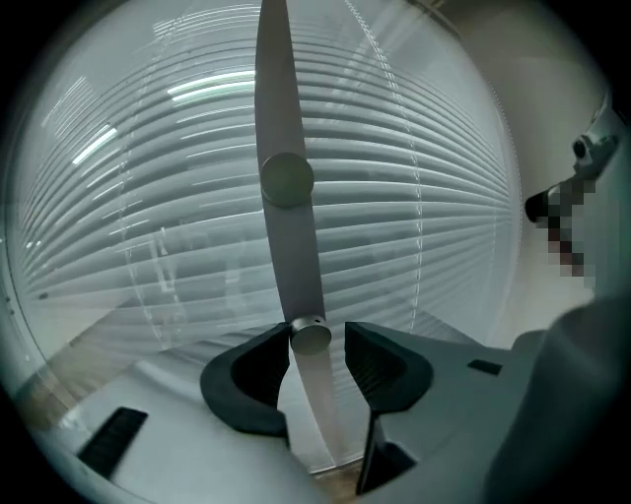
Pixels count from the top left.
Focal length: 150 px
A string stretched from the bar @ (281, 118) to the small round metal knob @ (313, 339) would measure 173 mm.
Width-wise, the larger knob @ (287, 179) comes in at 28 mm.
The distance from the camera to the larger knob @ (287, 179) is 74 mm.
